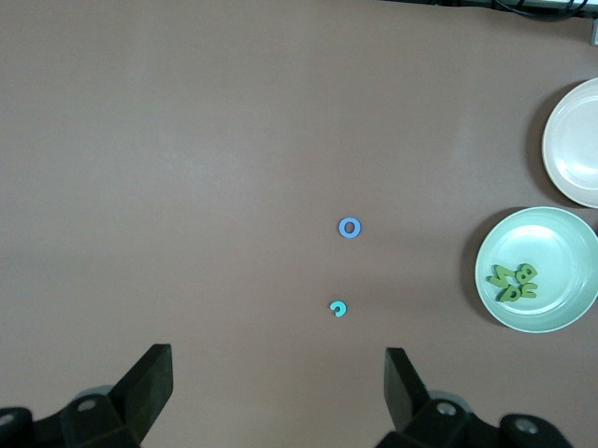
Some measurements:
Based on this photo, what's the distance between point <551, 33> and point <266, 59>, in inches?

Roughly 17.2 inches in a straight line.

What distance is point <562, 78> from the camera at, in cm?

Point <562, 78> sits about 55.5 centimetres away.

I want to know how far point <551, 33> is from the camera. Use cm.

I'd say 55.0 centimetres.

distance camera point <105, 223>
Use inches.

I'd estimate 22.7 inches.

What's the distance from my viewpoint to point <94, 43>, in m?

It's roughly 0.555 metres from the lens.

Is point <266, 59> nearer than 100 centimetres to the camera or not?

Yep.

